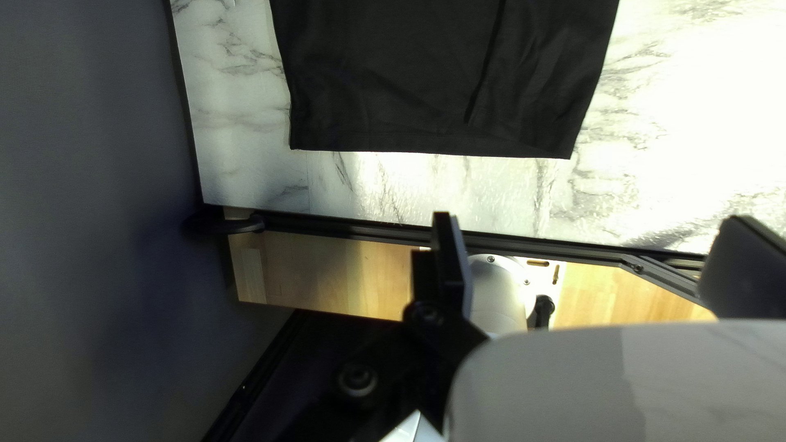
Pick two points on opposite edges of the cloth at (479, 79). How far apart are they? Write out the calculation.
Physical span ≈ 34.7 cm
Edges: (286, 79), (598, 79)
Span in the image = 598 − 286 = 312 px
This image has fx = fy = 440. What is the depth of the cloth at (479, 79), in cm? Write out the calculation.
Depth = focal length × physical span ÷ span in the image = 440 × 34.7 ÷ 312 = 48.9 cm
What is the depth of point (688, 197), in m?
0.496
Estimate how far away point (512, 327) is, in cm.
45.4
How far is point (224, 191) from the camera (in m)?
0.614
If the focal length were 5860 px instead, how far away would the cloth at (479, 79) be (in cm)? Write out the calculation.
Depth = focal length × physical span ÷ span in the image = 5860 × 34.7 ÷ 312 = 651.7 cm
